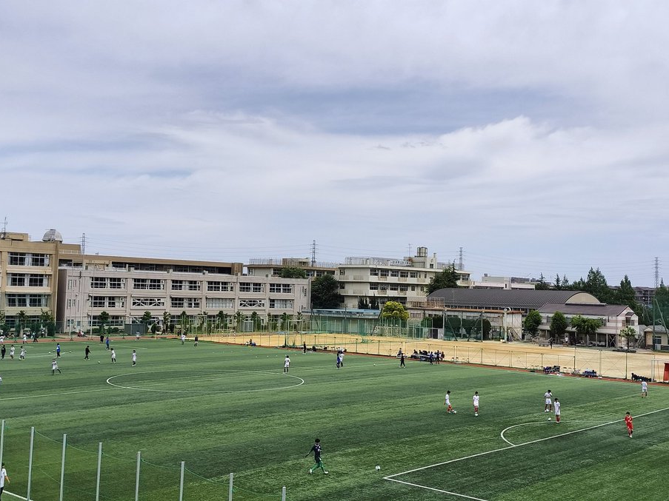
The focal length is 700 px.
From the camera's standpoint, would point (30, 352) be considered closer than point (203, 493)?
No

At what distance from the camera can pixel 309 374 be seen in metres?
62.1

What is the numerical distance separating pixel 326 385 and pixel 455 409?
1354 cm

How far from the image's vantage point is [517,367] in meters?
76.8

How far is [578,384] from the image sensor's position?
61164 mm

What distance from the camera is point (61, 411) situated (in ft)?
128

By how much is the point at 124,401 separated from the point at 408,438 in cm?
1904

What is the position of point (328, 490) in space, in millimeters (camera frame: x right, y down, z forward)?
(-216, 8719, 25342)

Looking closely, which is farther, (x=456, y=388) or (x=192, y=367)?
(x=192, y=367)

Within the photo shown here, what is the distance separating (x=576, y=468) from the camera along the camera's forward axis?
29392 millimetres

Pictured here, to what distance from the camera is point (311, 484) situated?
26.1m

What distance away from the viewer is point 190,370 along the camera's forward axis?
6275cm

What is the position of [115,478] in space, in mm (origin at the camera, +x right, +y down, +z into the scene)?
(-7731, 8074, 24650)

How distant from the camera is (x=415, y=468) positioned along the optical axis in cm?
2873

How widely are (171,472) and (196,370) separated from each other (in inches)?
1506

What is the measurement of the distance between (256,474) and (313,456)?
3.80 metres

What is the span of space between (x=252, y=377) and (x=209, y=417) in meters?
19.3

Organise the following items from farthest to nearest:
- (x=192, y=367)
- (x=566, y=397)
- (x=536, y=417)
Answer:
(x=192, y=367) → (x=566, y=397) → (x=536, y=417)

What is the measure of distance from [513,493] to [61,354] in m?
61.4

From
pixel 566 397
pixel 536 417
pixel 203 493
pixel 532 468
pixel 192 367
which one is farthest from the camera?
pixel 192 367

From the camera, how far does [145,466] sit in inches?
1008

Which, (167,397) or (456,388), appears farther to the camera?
(456,388)

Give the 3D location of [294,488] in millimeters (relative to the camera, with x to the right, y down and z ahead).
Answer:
(-1459, 8671, 25430)
